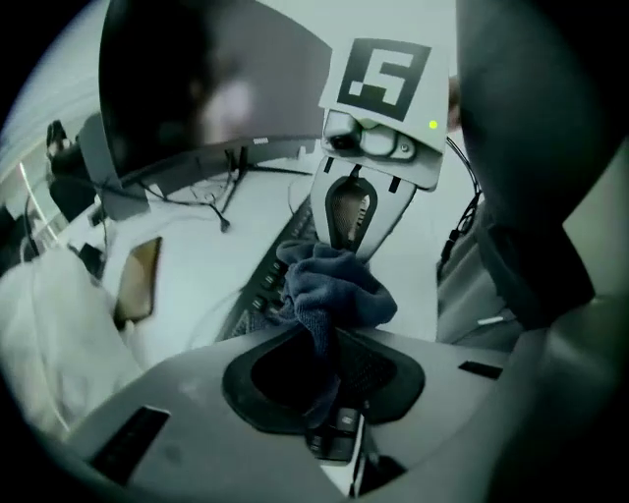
Camera-to-spot at pixel (x=392, y=194) range? Answer in a sentence.
By my estimate, the spot at pixel (x=392, y=194) is 10.6 cm from the camera.

Along the viewing direction, how far away is the spot at pixel (x=389, y=214)? Answer in a sentence.
Relative to the camera, the spot at pixel (x=389, y=214) sits at a depth of 11.1 cm.

Distance from the spot at pixel (x=272, y=222) to the spot at pixel (x=209, y=281)? Reply in plain English.
Straight-line distance, the spot at pixel (x=209, y=281) to the spot at pixel (x=272, y=222): 14.6 cm.

the spot at pixel (x=209, y=281) vs the spot at pixel (x=272, y=222), which is further away
Answer in a sentence.
Of the spot at pixel (x=209, y=281) and the spot at pixel (x=272, y=222), the one sitting further away is the spot at pixel (x=272, y=222).

